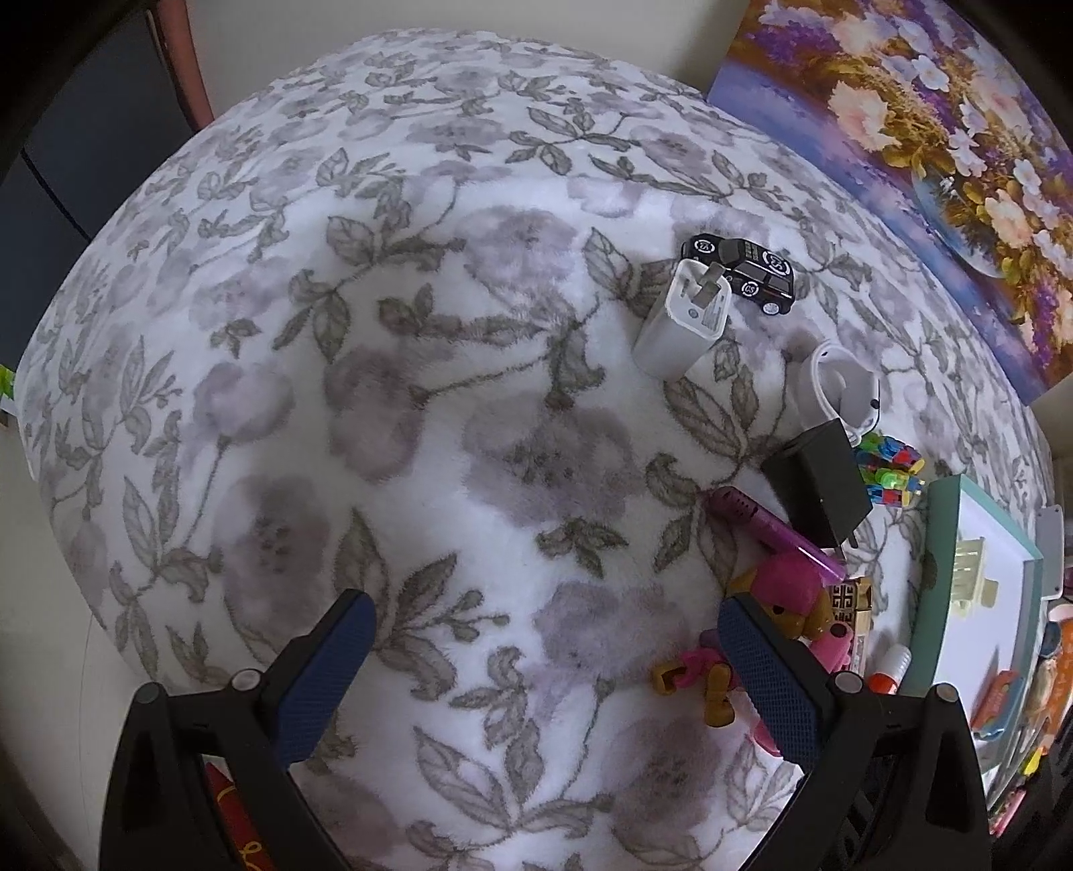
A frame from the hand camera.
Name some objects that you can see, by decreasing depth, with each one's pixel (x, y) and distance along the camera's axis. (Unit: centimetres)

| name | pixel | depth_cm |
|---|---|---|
| black toy car | [755, 273] | 18.6 |
| purple marker | [728, 502] | 16.1 |
| black box | [816, 476] | 15.3 |
| white power adapter | [687, 320] | 14.8 |
| pink toy figure | [832, 650] | 12.8 |

